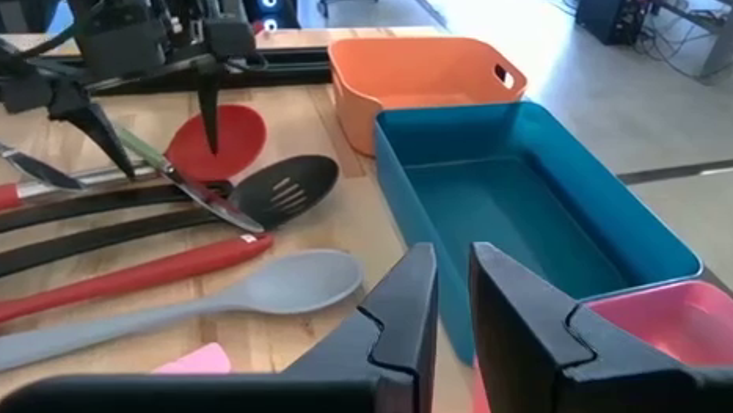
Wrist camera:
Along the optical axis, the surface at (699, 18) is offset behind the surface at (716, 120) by 0.51 metres.
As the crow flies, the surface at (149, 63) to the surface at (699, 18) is 3.65 metres.
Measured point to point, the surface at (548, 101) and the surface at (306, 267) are 2.44 metres apart.
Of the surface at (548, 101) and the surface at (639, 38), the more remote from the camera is the surface at (639, 38).
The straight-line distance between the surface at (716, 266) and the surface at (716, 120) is 1.22 metres.
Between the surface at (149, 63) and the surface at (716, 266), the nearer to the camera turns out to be the surface at (149, 63).
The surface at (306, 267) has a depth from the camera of 0.39 metres.
